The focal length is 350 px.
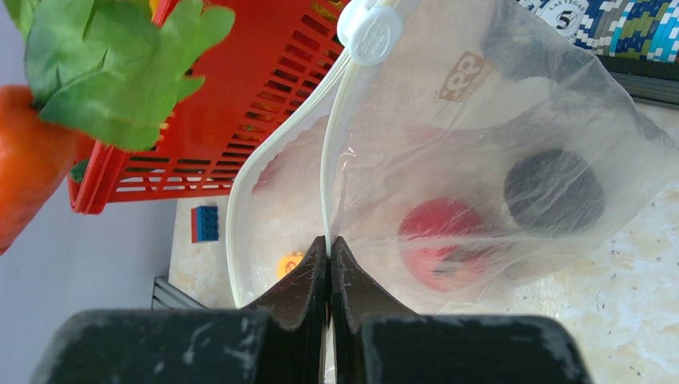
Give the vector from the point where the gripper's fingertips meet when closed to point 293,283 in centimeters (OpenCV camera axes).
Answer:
(-0.8, 0.3, -5.6)

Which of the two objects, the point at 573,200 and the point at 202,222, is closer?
the point at 573,200

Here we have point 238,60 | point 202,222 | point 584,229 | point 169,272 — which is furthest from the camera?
point 169,272

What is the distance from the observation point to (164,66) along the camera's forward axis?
0.482ft

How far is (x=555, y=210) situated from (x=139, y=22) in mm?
296

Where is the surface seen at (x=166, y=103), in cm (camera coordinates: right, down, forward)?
(-7.6, -4.0, 15.1)

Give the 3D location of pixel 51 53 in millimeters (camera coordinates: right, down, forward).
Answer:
(-121, -59, 143)

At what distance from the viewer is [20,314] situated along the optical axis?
24.22 inches

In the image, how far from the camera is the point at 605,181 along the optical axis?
25.8 cm

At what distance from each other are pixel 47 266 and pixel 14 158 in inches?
25.61

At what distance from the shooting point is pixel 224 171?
1.495 feet

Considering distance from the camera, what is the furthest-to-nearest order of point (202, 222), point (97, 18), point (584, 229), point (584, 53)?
1. point (202, 222)
2. point (584, 229)
3. point (584, 53)
4. point (97, 18)

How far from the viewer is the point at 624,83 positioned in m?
0.225

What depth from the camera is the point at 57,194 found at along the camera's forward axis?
63.5 centimetres

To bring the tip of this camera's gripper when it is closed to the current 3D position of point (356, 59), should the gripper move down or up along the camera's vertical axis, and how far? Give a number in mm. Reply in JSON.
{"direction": "up", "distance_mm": 64}

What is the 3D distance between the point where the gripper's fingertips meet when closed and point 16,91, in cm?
15.3

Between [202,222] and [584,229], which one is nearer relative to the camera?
[584,229]

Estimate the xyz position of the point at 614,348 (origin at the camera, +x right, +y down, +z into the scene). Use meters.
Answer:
(0.203, 0.114, 0.252)

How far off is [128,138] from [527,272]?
0.301 metres

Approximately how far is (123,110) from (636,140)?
1.059ft

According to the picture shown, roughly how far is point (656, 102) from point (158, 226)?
844 mm

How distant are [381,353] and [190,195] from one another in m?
0.462

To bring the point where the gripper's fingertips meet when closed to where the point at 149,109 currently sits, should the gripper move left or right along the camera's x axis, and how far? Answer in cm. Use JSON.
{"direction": "left", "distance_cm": 7.9}

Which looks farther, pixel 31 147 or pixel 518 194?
pixel 518 194

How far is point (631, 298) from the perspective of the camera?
0.814 feet

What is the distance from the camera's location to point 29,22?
0.473ft

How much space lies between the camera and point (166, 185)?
411 mm
